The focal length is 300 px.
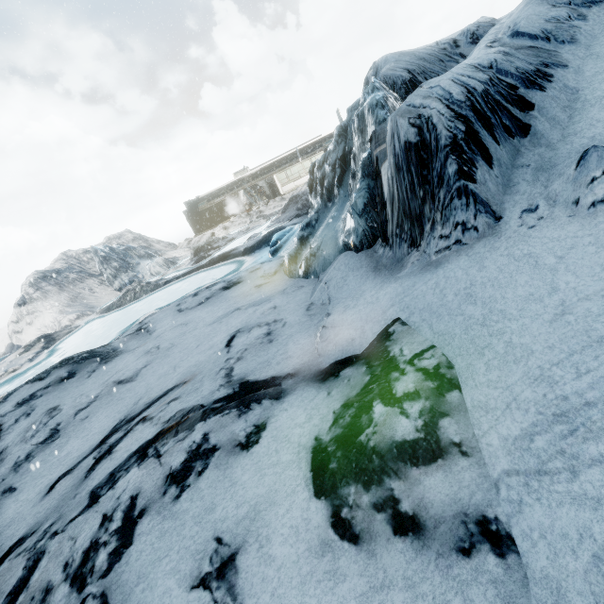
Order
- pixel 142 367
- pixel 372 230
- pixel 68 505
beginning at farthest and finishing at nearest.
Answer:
pixel 142 367 → pixel 372 230 → pixel 68 505

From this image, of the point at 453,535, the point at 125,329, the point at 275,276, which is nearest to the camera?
the point at 453,535

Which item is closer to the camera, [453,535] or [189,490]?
[453,535]

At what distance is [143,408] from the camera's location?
21.6 ft

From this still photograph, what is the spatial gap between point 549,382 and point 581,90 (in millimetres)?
5094

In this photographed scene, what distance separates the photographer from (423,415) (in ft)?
10.0

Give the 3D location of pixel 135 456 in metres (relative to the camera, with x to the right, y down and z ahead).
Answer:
(-2.56, 2.37, 4.64)

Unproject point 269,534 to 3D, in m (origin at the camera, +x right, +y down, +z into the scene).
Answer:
(-0.31, 2.24, 2.91)

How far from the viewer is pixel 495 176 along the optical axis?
4551mm

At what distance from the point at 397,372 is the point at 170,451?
331cm

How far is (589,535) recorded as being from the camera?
1877mm

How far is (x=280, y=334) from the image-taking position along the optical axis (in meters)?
6.93

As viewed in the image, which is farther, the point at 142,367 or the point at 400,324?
the point at 142,367

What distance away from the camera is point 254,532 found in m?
2.97

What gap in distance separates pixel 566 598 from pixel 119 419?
771cm

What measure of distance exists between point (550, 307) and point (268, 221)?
29.8 meters

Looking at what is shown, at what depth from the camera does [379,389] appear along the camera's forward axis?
11.7ft

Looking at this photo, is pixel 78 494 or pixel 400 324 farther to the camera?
pixel 78 494

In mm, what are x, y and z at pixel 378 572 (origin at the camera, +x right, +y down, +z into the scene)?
(588, 2069, 2311)

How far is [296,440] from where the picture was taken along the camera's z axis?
3695mm

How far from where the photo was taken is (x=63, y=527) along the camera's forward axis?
403 cm

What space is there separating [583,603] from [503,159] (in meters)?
5.10

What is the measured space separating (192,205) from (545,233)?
47.2 metres
